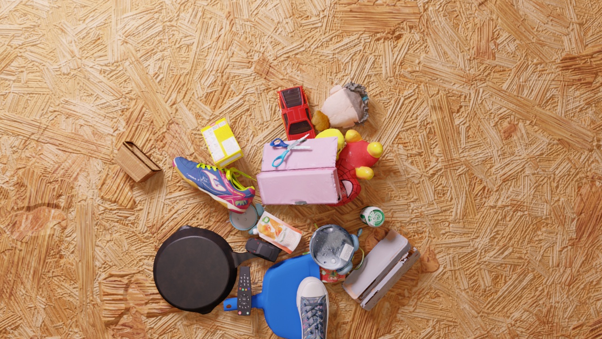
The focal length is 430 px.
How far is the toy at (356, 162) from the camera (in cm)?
115.1
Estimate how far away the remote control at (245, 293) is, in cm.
113.2
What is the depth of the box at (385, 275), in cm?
117.4
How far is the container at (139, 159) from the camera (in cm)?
115.3
